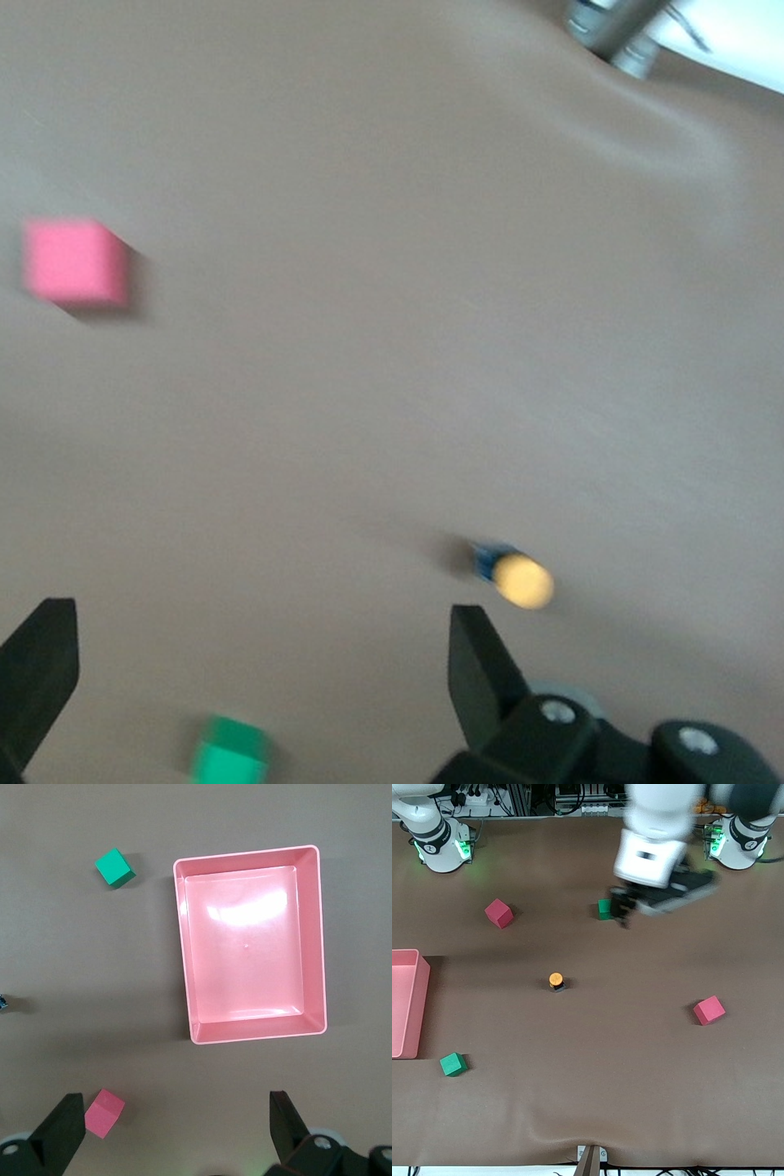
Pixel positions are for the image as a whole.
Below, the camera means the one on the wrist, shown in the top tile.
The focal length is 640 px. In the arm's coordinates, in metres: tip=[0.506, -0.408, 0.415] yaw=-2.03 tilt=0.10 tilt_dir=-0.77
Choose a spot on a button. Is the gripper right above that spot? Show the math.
Button: pixel (520, 577)
Going straight down, the gripper lands at: (280, 470)
Offset right in the image ≈ 0.197 m
Offset up in the image ≈ -0.087 m
Image right, in the arm's axes = (cos(yaw), sin(yaw)) = (cos(-2.03), sin(-2.03)) = (-0.443, -0.896)
Image up, in the arm's axes = (-sin(yaw), cos(yaw)) = (0.896, -0.443)
Move = offset right * image right + offset up * image up = 0.197 * (-0.443, -0.896) + (-0.087) * (0.896, -0.443) = (-0.165, -0.138) m
New position = tip + move = (0.506, -0.408) + (-0.165, -0.138) = (0.341, -0.546) m
Distance to move = sqrt((-0.165)^2 + (-0.138)^2) = 0.215 m
Lined up (within 0.02 m)? 0.215 >= 0.02, so no
